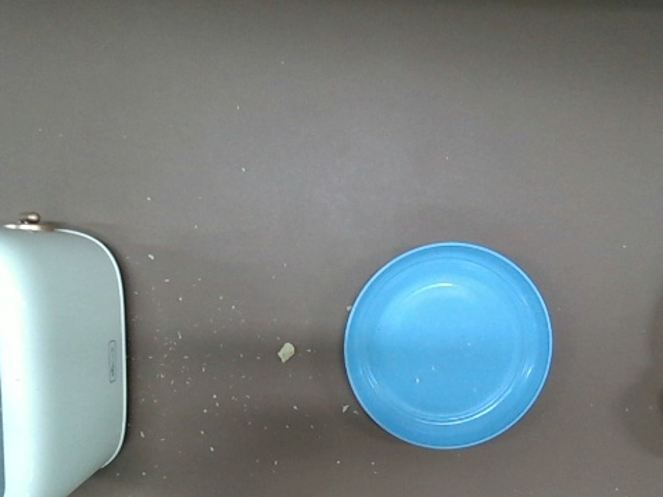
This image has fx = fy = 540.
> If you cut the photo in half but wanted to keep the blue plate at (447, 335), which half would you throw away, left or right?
left
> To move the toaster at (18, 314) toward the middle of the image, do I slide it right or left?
right
